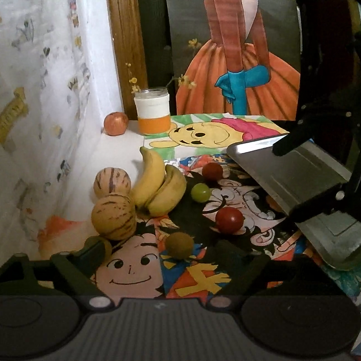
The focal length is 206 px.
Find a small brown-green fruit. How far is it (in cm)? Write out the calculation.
Position in the image: (179, 245)
Endpoints: (164, 245), (194, 245)
Size in pixels = 194 - 164 = 30 px
Actual size ~ 2.9 cm
Depth = focal length * actual size / size in pixels = 206 * 2.9 / 30 = 19.9 cm
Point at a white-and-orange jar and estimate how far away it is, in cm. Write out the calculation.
Position in the image: (153, 114)
Endpoints: (136, 111), (169, 108)
Size in pixels = sqrt((169 - 136)**2 + (111 - 108)**2) = 33 px
Actual size ~ 7.7 cm
Depth = focal length * actual size / size in pixels = 206 * 7.7 / 33 = 48.1 cm
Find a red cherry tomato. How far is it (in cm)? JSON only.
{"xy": [212, 171], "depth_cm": 29.8}
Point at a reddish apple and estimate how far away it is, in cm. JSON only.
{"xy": [115, 123], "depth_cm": 48.1}
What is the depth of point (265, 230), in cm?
21.8
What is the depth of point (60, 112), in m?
0.245
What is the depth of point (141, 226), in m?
0.244
